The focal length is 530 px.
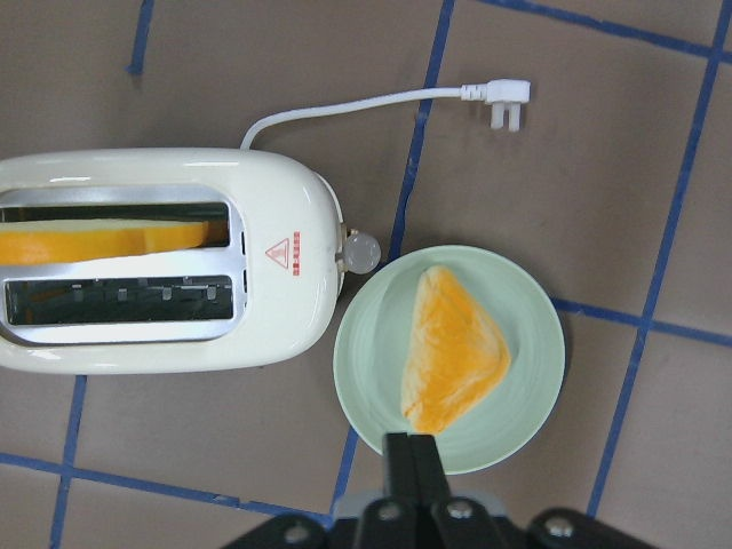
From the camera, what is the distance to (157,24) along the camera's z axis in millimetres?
433

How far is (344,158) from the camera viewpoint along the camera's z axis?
45.1cm

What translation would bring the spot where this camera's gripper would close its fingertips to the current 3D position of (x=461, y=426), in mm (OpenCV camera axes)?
(69, 79, 314)

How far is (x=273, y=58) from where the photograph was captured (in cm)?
44.0

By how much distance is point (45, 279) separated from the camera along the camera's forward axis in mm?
303

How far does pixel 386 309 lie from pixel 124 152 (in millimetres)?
243

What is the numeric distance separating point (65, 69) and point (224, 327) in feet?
0.949

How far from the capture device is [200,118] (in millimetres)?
443

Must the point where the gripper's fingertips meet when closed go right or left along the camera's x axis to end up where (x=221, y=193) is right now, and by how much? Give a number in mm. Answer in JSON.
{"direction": "left", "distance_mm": 96}

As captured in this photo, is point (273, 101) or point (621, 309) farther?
point (621, 309)

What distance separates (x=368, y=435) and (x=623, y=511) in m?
0.258

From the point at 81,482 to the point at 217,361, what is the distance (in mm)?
275

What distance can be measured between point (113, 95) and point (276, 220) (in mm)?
242

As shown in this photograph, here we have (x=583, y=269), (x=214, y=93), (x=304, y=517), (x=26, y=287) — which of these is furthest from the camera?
(x=583, y=269)

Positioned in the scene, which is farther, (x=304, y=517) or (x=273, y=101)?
(x=273, y=101)

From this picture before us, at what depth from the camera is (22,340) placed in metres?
0.303

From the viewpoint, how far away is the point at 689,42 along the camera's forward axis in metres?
0.452

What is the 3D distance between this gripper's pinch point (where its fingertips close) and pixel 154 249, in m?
0.172

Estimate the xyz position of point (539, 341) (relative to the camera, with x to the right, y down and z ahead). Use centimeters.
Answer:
(14.6, 6.2, 46.3)

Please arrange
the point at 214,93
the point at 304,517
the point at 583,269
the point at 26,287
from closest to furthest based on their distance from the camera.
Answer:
the point at 304,517, the point at 26,287, the point at 214,93, the point at 583,269

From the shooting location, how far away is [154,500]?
1.567ft

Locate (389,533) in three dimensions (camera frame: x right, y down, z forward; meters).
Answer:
(0.003, 0.052, 0.105)

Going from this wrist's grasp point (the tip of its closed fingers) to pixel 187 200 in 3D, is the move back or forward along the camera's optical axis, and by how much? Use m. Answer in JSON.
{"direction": "forward", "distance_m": 0.140}

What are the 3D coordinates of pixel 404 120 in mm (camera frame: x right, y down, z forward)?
(27, -128, 450)

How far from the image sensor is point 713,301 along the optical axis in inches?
18.79

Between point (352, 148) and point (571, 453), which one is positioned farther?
point (571, 453)

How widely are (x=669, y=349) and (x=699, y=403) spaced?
0.061 m
